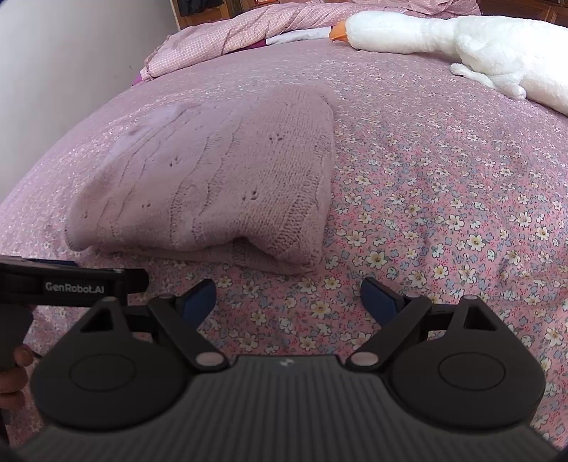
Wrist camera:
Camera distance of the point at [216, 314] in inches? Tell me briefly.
I'd estimate 5.5 inches.
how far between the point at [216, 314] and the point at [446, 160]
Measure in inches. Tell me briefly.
Around 8.3 inches.
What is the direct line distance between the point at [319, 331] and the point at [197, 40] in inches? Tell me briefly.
About 47.9 inches apart.
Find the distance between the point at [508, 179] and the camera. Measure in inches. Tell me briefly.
It's 6.4 inches away.
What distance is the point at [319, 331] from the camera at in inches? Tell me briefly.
The point at [319, 331] sits about 4.9 inches away.
